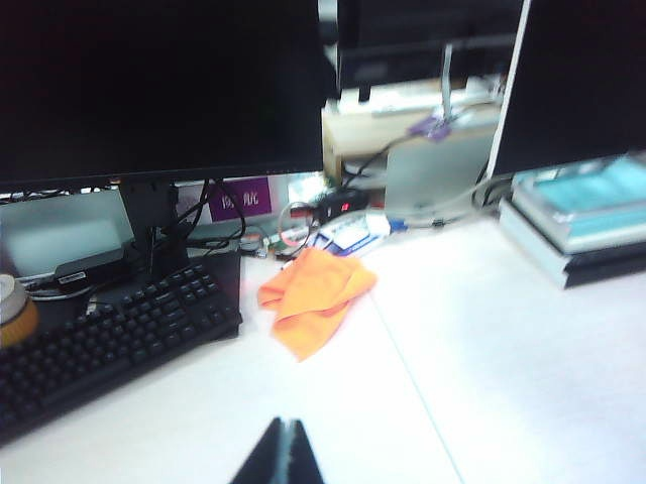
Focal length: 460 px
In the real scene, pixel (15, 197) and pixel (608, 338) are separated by 98 cm, point to point.
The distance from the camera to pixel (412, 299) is 79 cm.
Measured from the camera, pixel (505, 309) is 77 cm away.
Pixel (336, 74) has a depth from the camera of 94 cm.
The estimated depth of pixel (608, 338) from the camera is 72 cm.
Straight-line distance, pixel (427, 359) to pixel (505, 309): 18 cm.
